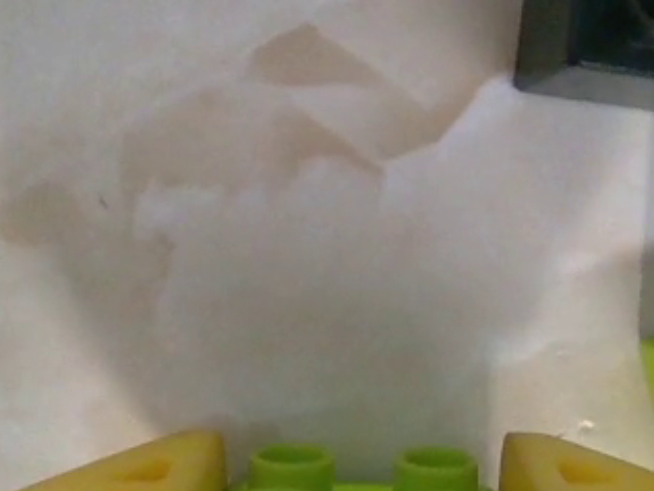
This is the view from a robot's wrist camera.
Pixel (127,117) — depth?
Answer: ~9.7 cm
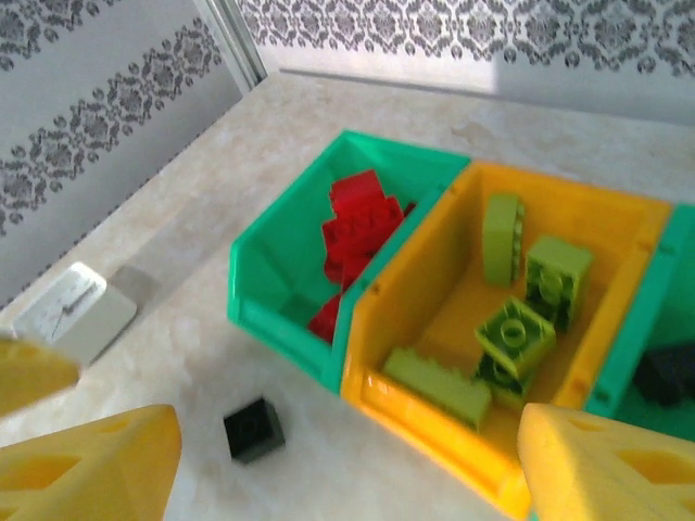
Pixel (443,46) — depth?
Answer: ~46.2 cm
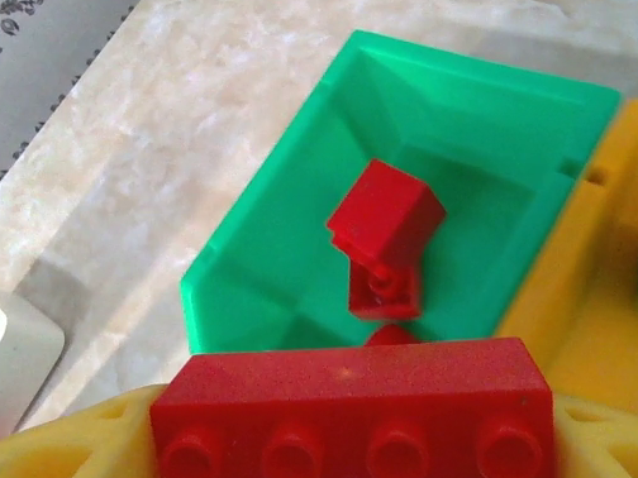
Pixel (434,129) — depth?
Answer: ~24.8 cm
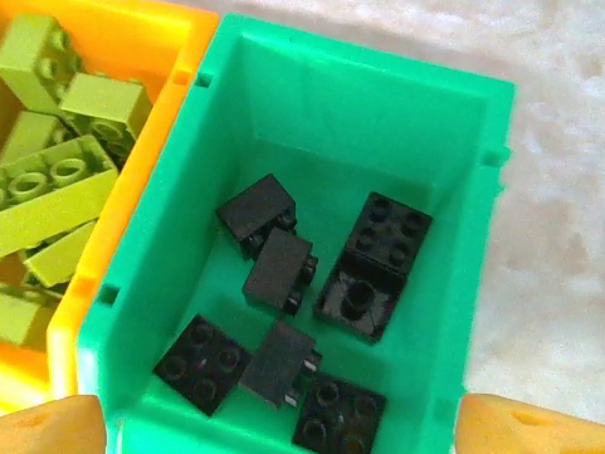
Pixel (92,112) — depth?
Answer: ~20.1 cm
